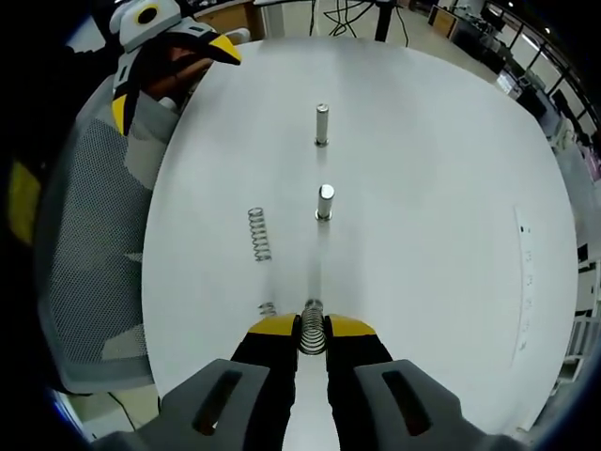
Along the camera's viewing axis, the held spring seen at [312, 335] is 10cm out.
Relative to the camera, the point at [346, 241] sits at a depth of 19cm.
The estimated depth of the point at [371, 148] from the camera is 22cm.
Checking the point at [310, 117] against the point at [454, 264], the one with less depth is the point at [454, 264].
